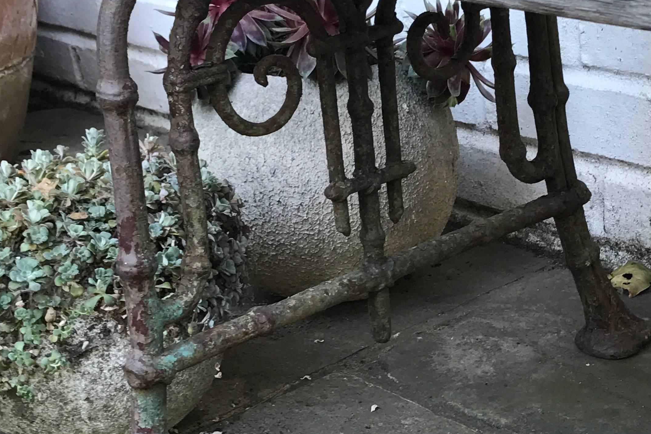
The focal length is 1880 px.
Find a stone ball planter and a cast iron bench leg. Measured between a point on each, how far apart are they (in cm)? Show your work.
Stone ball planter: pixel (304, 178), depth ~ 189.3 cm
Cast iron bench leg: pixel (355, 36), depth ~ 156.0 cm
Offset across the image ~ 11.4 cm
Depth offset = 189.3 - 156.0 = 33.3 cm
Total distance = sqrt(offset across the image**2 + depth offset**2) = sqrt(11.4**2 + 33.3**2) = 35.2 cm
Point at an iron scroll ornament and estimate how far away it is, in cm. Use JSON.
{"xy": [460, 56], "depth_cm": 170.3}
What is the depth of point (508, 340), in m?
1.890
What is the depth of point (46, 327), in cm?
162.7
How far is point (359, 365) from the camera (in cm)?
186.4
